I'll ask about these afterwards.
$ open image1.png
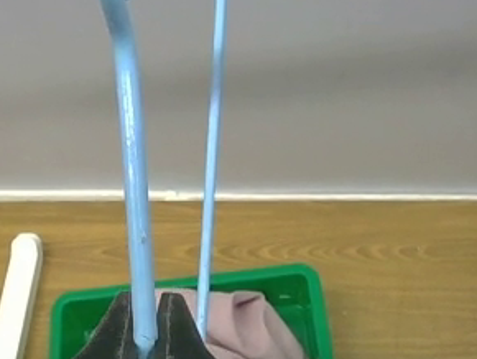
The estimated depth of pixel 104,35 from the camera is 0.551 meters.
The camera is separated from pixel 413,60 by 0.555 meters.
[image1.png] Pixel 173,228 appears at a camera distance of 0.697 meters.
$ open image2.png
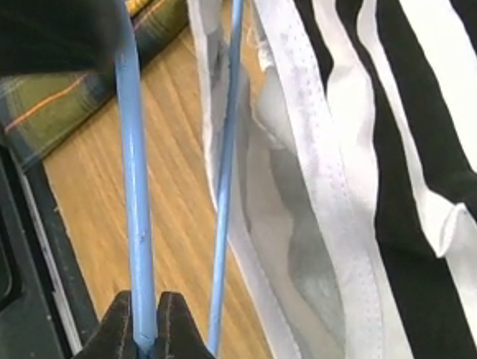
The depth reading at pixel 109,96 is 0.374 meters.
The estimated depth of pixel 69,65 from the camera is 0.074 meters.
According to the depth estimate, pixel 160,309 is 0.128 meters from the camera.
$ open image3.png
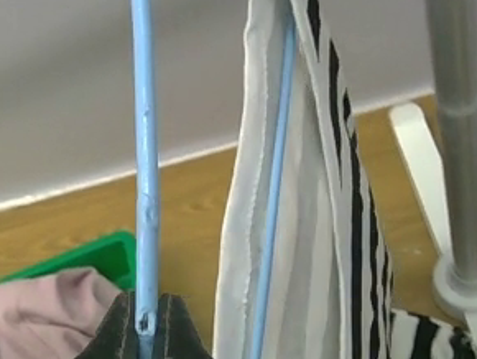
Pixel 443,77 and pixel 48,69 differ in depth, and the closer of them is pixel 443,77.
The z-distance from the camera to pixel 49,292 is 0.570 meters.
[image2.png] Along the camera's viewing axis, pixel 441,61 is 0.246 meters out.
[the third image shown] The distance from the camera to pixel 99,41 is 0.580 meters.
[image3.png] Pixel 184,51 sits 0.604 meters from the camera.
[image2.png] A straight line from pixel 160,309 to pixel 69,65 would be 0.067 meters long.
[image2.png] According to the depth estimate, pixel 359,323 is 0.210 meters from the camera.
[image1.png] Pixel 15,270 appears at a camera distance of 0.657 meters.
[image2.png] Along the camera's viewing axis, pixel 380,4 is 0.262 meters out.
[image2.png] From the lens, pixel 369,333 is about 0.210 meters away.
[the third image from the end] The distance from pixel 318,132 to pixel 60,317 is 0.300 meters.
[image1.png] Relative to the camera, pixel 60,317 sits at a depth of 0.578 meters.
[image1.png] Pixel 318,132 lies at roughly 0.635 meters from the camera.
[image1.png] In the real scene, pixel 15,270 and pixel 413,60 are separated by 0.437 meters, point to point.
